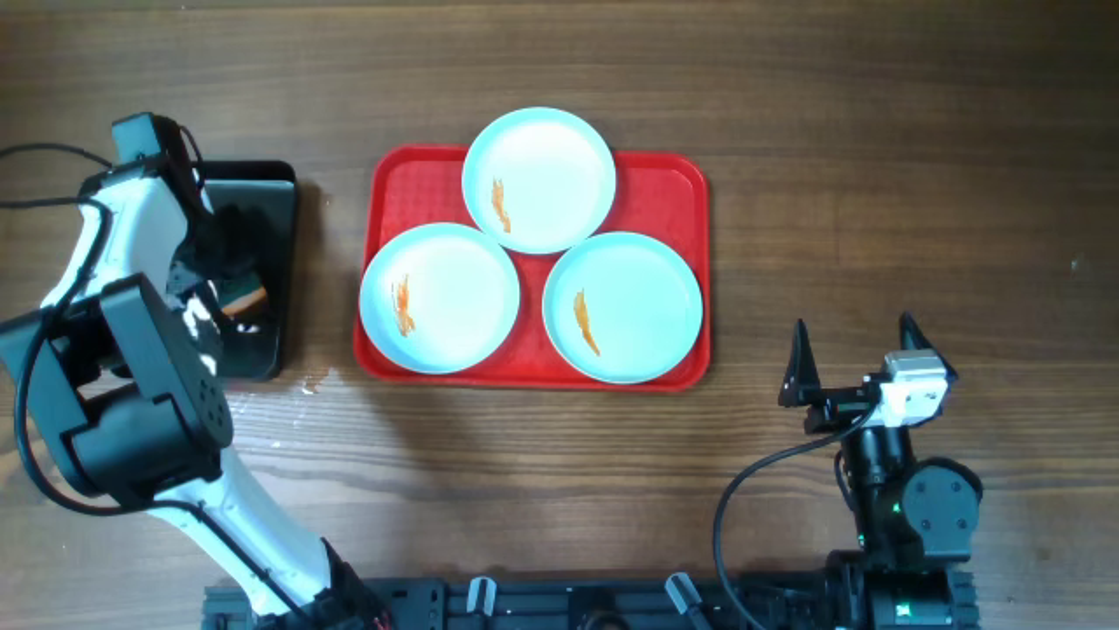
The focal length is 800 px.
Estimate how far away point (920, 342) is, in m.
0.714
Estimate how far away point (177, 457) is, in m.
0.506
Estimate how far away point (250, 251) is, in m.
0.839
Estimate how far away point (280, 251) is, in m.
0.863
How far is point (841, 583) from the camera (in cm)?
66.2
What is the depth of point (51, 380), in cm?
48.0
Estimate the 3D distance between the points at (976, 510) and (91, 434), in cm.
60.5
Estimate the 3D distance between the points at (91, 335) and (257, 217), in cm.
38.4
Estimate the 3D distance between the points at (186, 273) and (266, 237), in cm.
9.0
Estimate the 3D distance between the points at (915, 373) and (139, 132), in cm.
74.7
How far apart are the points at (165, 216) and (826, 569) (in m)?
0.633
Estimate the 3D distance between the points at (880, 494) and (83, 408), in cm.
57.3
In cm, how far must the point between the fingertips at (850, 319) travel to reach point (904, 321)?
4.8
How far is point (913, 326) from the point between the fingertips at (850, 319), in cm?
5.4
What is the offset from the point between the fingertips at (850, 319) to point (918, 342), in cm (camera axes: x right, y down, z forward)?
5.0, 2.0, -3.0
